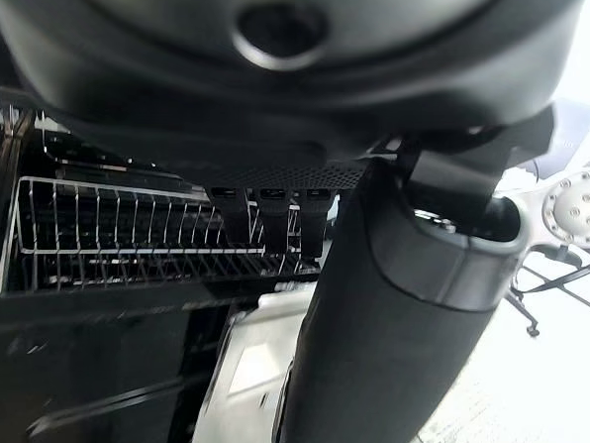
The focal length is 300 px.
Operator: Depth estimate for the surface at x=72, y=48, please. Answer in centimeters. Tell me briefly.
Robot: About 5.0 centimetres from the camera.
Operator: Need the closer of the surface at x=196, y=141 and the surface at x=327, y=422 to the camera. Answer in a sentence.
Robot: The nearer one is the surface at x=196, y=141.
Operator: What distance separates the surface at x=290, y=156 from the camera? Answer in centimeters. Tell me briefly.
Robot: About 6.5 centimetres.
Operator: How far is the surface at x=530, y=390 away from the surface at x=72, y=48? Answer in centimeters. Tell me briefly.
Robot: Estimated: 128.7 centimetres.
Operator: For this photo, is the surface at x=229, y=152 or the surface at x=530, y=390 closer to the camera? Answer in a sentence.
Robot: It looks like the surface at x=229, y=152 is nearer.
